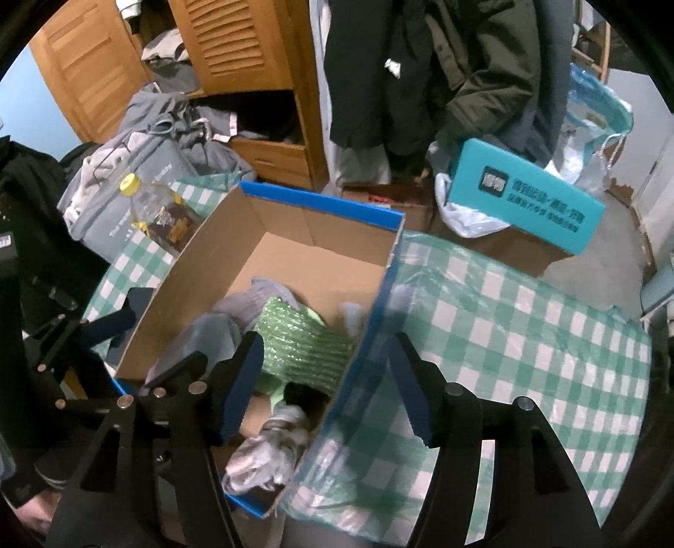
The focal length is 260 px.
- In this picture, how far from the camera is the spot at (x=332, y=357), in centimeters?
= 24.5
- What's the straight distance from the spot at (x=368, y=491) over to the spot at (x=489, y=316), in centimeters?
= 26.8
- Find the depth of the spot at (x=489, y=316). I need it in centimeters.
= 29.8
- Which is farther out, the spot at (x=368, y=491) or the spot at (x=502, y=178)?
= spot at (x=502, y=178)
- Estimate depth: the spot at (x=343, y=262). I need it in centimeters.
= 36.4
